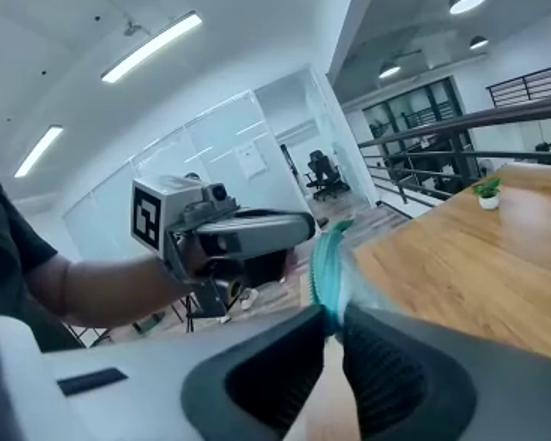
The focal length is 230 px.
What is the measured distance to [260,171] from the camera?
3.183m

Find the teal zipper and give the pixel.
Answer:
[328, 269]

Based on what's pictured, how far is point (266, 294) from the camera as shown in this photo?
2565 millimetres

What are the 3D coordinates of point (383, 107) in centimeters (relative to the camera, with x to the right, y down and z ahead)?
(292.8, -321.5, 533.5)

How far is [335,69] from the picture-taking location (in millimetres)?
2625

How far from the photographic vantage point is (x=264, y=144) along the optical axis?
10.129 ft

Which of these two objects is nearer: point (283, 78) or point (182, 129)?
point (283, 78)

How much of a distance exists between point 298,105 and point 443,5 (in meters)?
4.166

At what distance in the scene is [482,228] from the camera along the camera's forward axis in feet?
1.455

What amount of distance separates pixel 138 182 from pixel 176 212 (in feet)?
0.168

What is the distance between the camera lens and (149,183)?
0.741 ft

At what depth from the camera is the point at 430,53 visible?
355.4cm

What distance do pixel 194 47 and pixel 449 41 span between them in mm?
5636

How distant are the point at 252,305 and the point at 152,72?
337.1cm

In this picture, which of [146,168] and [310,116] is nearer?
[146,168]

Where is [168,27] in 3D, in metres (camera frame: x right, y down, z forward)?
(-1.102, -1.692, 1.666)

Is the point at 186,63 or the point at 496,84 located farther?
the point at 496,84

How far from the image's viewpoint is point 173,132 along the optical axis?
3162mm
